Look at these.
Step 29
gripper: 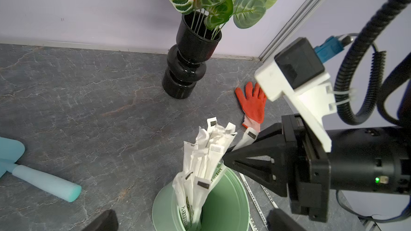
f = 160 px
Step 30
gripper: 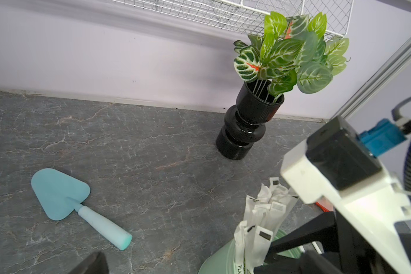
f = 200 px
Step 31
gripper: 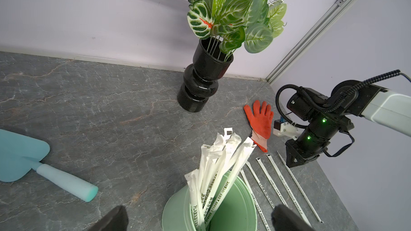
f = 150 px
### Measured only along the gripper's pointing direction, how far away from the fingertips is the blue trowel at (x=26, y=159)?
15.0 cm

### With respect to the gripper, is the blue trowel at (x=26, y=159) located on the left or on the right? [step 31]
left

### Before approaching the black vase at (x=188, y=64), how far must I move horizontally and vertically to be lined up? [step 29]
0.1 cm to the left; 5.1 cm up

